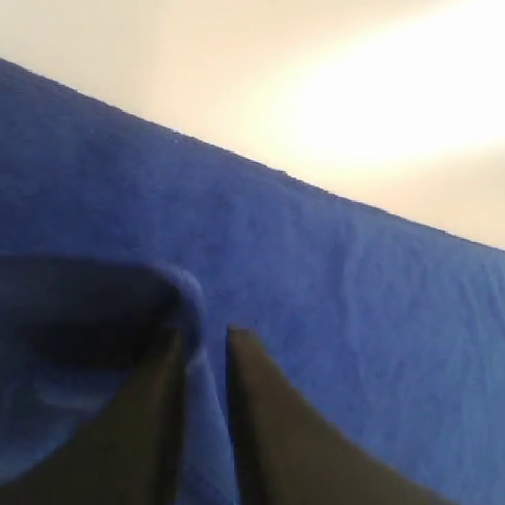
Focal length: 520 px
**Question:** How far forward, along the gripper's axis, is the cloth at [400, 323] from the tips of the jaws? Give it in inches.
**Answer:** 7.1 inches

**Question:** Would the gripper have to move left or right to meet the cloth at [400, 323]?
**Answer:** Right

